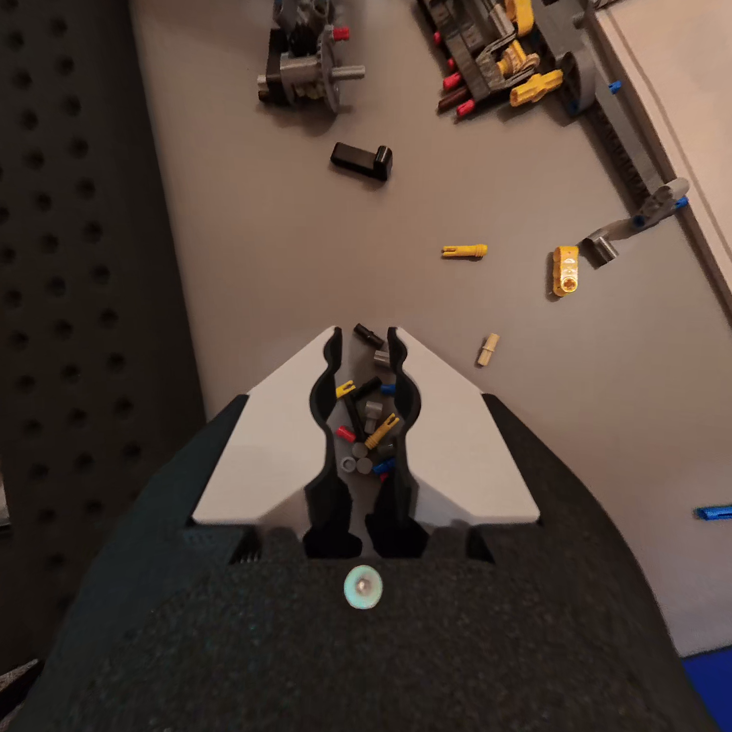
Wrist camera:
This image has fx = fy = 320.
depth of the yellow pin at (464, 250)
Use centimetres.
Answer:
15.7
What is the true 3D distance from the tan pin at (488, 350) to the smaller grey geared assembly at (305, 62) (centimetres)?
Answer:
15.8
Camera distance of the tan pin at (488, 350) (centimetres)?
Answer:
15.4
